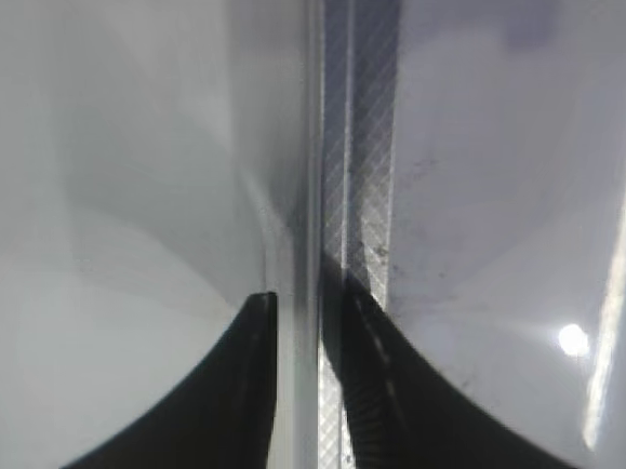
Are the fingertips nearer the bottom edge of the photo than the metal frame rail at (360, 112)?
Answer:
yes
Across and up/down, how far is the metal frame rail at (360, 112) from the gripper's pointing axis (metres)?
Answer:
right: 0.010 m / up: 0.051 m
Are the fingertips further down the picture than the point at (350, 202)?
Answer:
yes
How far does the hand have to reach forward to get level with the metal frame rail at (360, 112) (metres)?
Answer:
0.012 m
